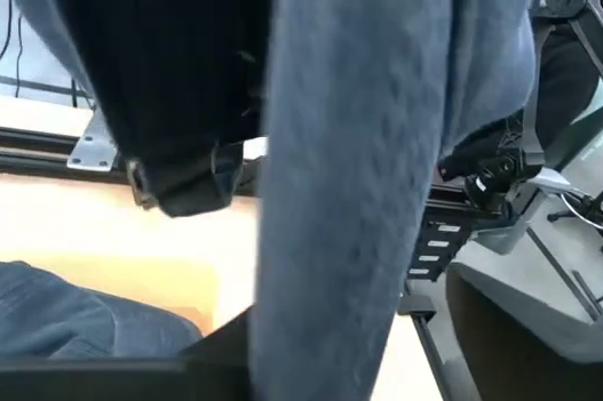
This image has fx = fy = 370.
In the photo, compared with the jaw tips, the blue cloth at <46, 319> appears lower.
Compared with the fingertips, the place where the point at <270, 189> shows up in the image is higher.
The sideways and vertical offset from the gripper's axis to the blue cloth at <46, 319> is 24.1 centimetres left and 12.1 centimetres down.
